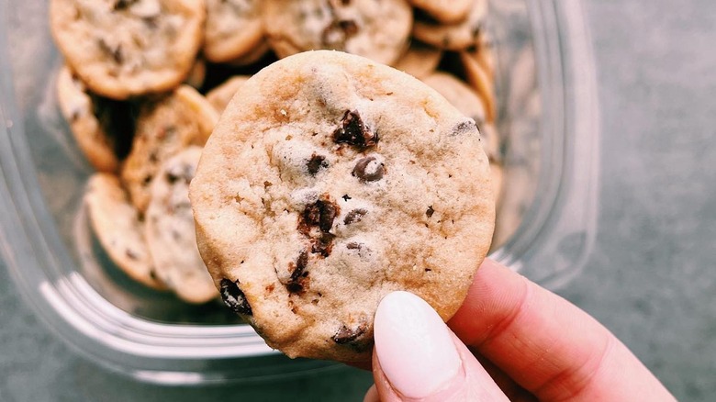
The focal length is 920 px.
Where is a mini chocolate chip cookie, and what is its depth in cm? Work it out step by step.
Pixel: (339, 202)
Endpoints: (220, 290), (460, 114)
Size in pixels = sqrt((460 - 220)**2 + (290 - 114)**2) = 298 px
Actual size ~ 4.9 cm
Distance from the camera = focal length * actual size / size in pixels = 920 * 4.9 / 298 = 15.1 cm
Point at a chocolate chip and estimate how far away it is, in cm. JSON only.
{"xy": [354, 132], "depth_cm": 15.2}
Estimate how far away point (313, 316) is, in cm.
15.3
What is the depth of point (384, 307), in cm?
15.0
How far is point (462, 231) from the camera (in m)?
0.154
